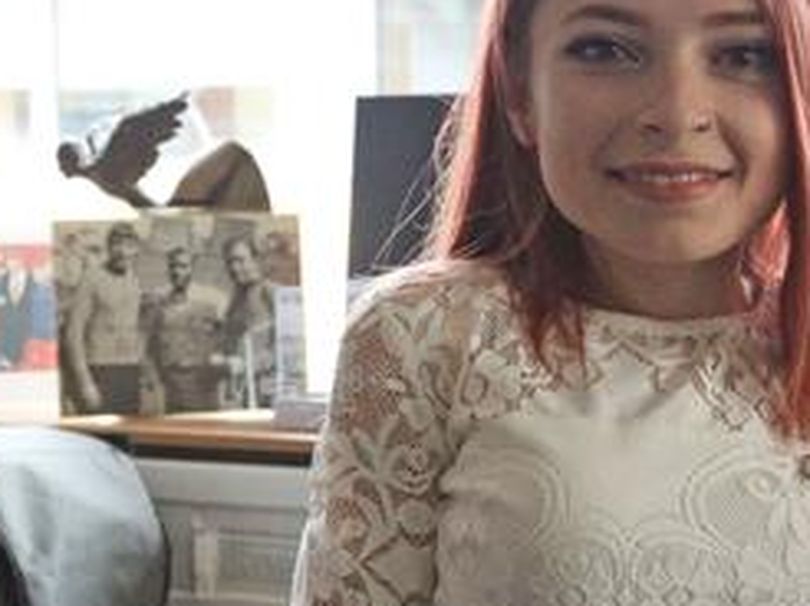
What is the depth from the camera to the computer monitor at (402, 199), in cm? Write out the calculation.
Edges: (385, 94), (377, 277)
True size across the line of sight ≈ 19.6 cm
Apparent size = sqrt((385 - 377)^2 + (277 - 94)^2) = 183 px
Focal length ≈ 2730 px
Distance = focal length * true size / apparent size = 2730 * 19.6 / 183 = 292.4 cm
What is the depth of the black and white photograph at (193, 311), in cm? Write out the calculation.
Edges: (53, 307), (304, 309)
True size across the line of sight ≈ 28.7 cm
Apparent size = sqrt((304 - 53)^2 + (309 - 307)^2) = 251 px
Distance = focal length * true size / apparent size = 2730 * 28.7 / 251 = 312.2 cm
